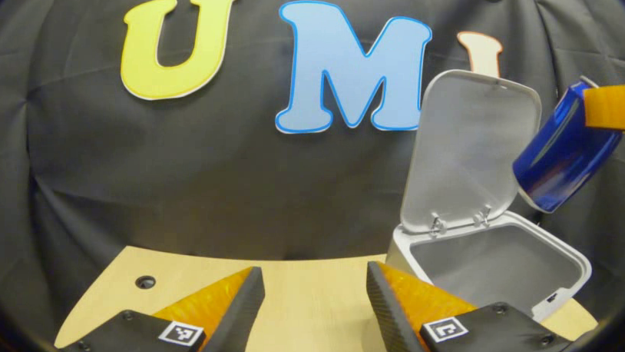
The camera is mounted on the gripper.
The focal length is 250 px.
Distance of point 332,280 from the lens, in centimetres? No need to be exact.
53 cm.
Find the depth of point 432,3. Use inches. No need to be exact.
16 in.
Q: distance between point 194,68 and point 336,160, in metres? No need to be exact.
0.36 m.
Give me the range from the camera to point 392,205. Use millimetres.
547 mm.
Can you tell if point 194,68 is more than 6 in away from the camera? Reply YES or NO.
YES.
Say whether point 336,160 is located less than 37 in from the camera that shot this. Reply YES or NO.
YES.
